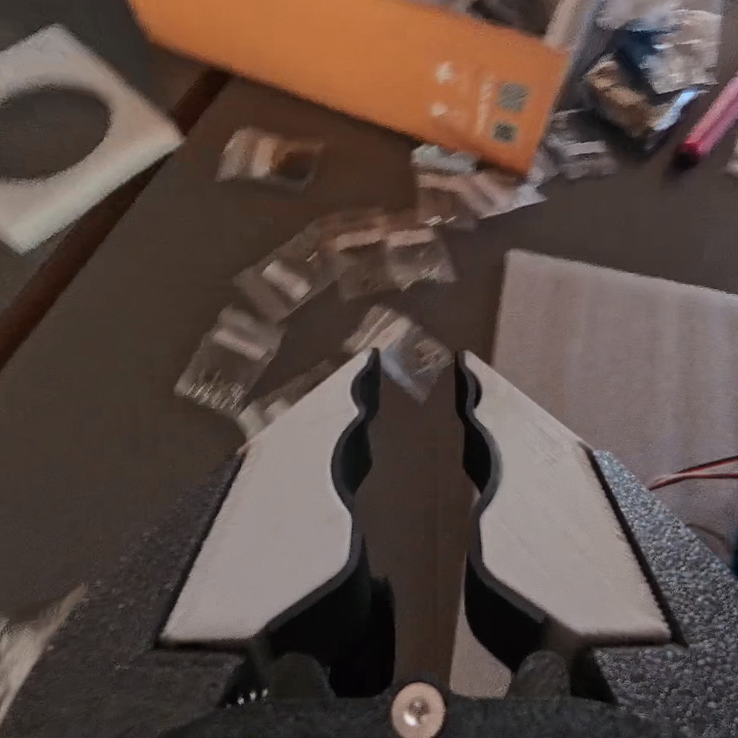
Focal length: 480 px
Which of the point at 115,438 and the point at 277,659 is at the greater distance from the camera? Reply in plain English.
Measured from the camera, the farther of the point at 115,438 and the point at 277,659 is the point at 115,438.
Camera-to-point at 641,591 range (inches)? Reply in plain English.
The point at 641,591 appears at a camera distance of 2.4 in.
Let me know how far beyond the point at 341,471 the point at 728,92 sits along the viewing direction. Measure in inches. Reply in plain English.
The additional distance from the camera to the point at 728,92, beyond the point at 341,471, is 10.1 in.
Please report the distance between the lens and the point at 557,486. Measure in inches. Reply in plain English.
The distance between the lens and the point at 557,486 is 3.2 in.
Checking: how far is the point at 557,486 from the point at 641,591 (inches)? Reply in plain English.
Between the point at 557,486 and the point at 641,591, the distance is 0.9 in.
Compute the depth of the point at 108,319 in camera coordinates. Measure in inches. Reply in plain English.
The point at 108,319 has a depth from the camera of 11.8 in.
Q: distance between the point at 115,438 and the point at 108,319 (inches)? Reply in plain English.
The direct distance between the point at 115,438 and the point at 108,319 works out to 2.8 in.
